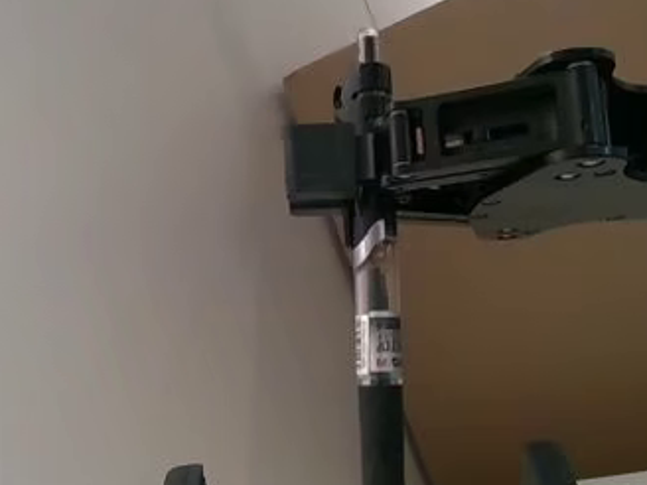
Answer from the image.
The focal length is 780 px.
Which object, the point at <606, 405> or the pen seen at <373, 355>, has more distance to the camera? The point at <606, 405>
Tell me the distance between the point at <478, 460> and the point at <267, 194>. 40 centimetres
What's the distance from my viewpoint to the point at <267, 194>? 89 centimetres
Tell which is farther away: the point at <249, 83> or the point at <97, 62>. The point at <249, 83>
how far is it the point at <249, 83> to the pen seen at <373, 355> 76 centimetres
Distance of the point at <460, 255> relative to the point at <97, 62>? 43 centimetres
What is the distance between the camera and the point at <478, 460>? 91 centimetres
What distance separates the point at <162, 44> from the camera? 80 centimetres
